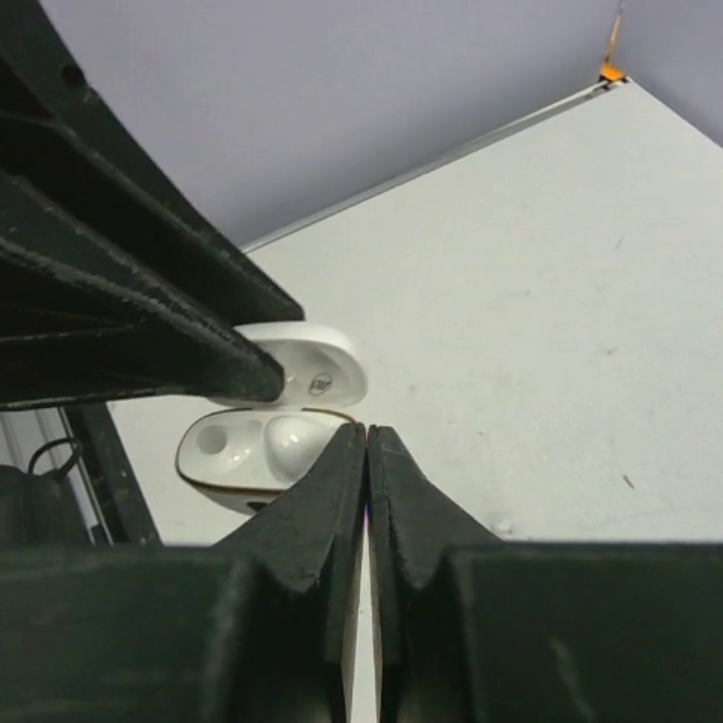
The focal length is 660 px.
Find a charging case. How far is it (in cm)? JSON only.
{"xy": [252, 445], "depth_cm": 16.4}
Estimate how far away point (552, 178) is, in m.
0.72
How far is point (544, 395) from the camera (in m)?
0.57
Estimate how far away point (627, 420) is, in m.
0.56
